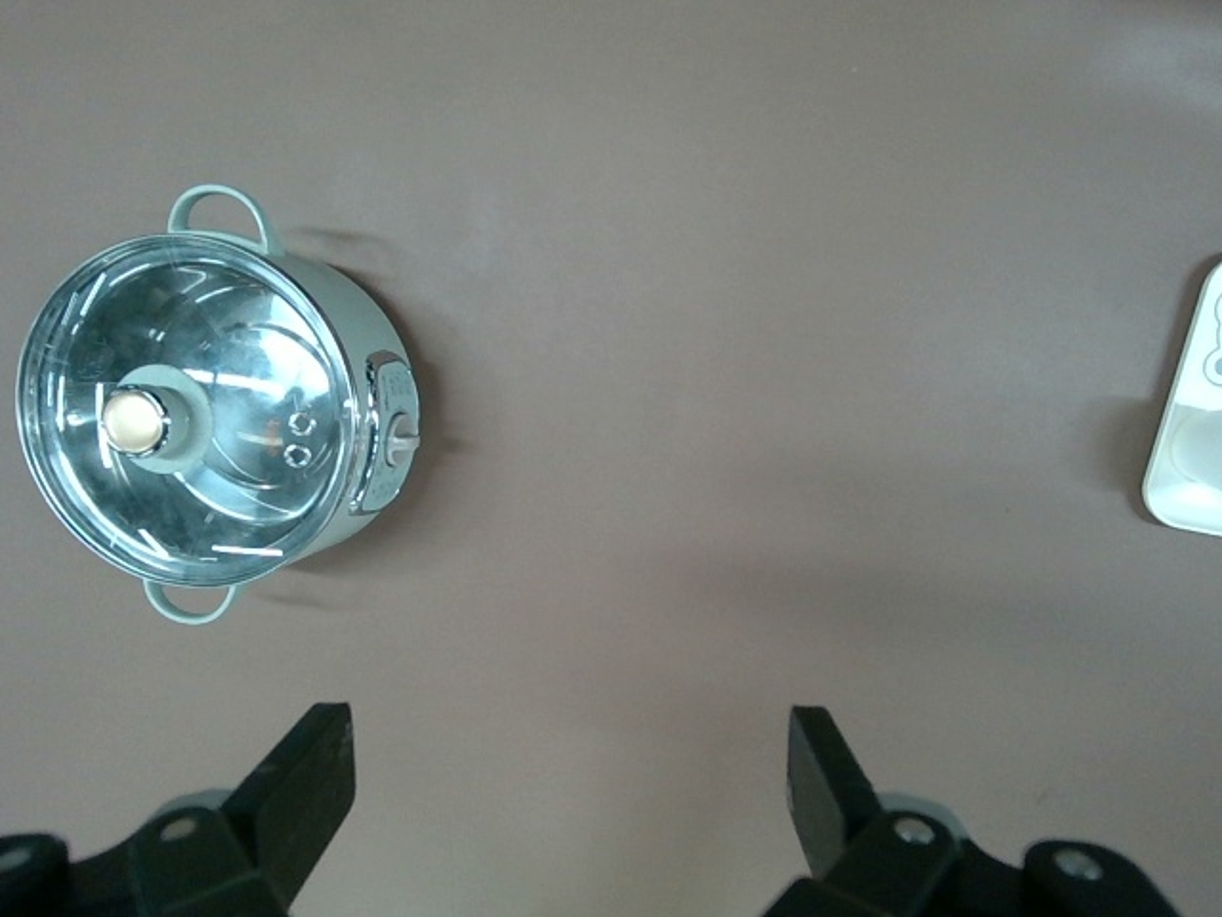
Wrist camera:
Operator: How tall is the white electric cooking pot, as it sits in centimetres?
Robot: around 18.7 cm
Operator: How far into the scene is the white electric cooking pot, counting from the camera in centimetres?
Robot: around 48.6 cm
